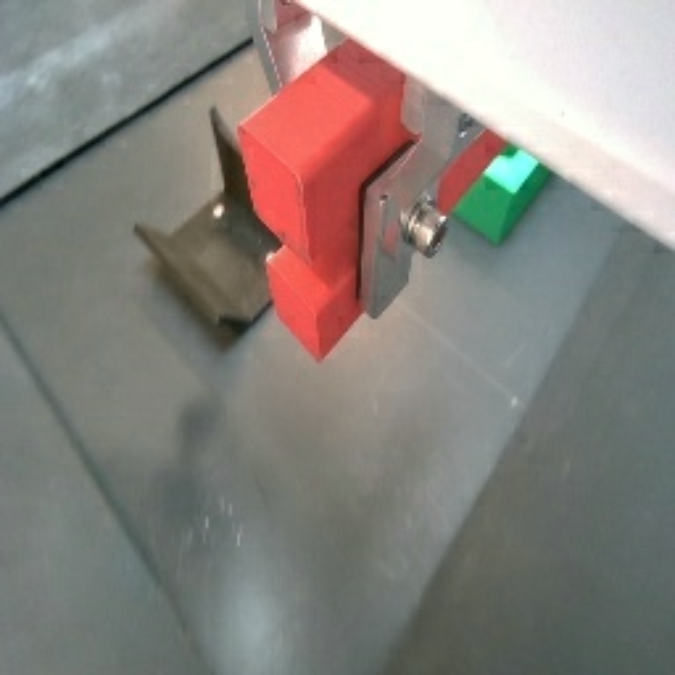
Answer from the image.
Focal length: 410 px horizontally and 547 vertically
1. Could you figure out which of point (151,109) and point (531,301) is farther away?
Options: point (531,301) | point (151,109)
point (151,109)
2. Is point (533,125) set back farther from the camera than point (410,135)?
Options: Yes | No
No
3. Depth to point (135,436), please.
Options: 12 inches | 8 inches | 5 inches | 20 inches
12 inches
